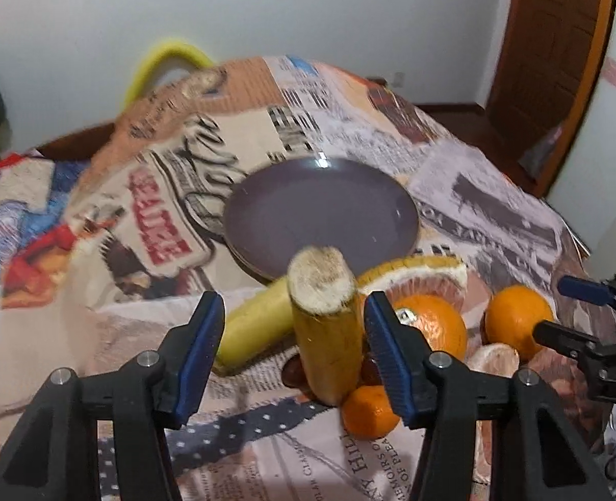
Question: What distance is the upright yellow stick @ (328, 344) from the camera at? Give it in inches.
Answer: Depth: 5.6 inches.

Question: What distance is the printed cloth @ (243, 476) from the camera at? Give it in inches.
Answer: Depth: 5.8 inches.

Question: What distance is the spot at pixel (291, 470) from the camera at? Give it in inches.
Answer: Depth: 6.0 inches.

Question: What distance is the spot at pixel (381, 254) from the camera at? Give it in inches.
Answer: Depth: 11.0 inches.

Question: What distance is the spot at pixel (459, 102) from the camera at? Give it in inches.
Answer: Depth: 76.8 inches.

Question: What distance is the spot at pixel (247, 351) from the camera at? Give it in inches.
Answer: Depth: 7.4 inches.

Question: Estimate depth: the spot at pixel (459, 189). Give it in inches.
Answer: Around 14.6 inches.

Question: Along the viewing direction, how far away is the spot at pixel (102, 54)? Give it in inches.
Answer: It's roughly 36.3 inches from the lens.

